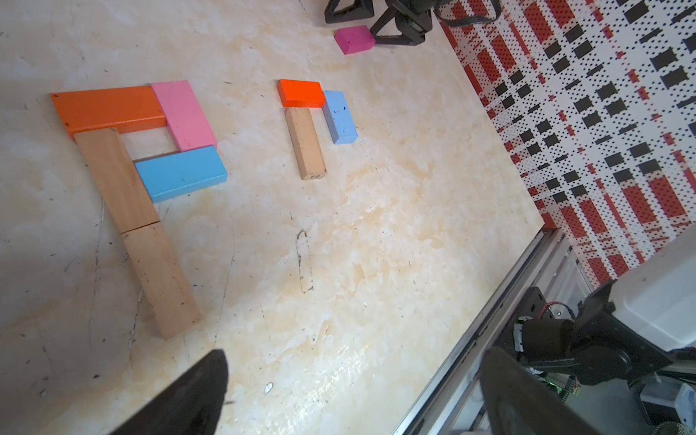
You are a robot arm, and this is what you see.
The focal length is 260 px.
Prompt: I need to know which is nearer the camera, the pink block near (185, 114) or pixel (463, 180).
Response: The pink block near (185, 114)

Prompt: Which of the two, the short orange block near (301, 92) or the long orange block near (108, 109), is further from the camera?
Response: The short orange block

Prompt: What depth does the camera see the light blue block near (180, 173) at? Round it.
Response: 21 centimetres

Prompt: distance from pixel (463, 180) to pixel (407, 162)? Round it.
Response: 12 centimetres

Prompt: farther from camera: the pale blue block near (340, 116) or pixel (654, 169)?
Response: Pixel (654, 169)

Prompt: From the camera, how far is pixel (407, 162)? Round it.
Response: 37 centimetres

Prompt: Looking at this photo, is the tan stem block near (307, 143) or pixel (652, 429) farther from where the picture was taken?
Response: Pixel (652, 429)

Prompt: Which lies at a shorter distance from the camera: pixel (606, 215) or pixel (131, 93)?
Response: Pixel (131, 93)

